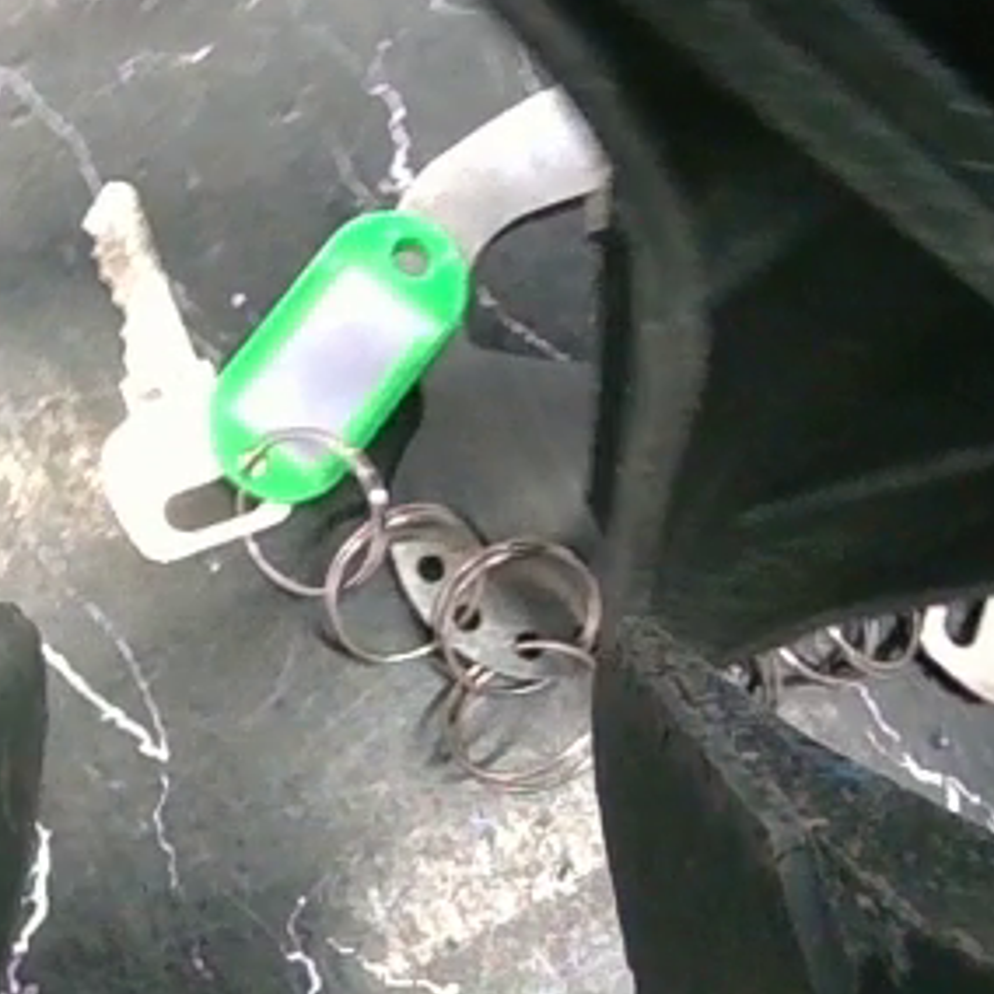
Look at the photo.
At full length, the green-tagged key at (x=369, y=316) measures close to 2 in.
